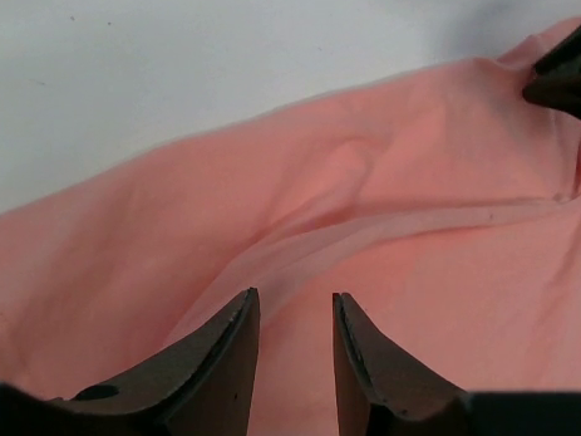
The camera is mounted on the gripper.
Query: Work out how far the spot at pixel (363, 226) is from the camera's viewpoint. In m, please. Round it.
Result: 0.27
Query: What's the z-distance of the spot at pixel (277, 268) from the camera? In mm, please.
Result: 239
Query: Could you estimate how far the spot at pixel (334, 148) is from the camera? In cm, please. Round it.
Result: 27
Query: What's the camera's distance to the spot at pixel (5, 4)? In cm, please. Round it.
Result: 22
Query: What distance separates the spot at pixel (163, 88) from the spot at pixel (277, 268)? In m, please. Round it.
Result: 0.10
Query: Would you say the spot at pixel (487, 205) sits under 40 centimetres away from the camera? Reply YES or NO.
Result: YES
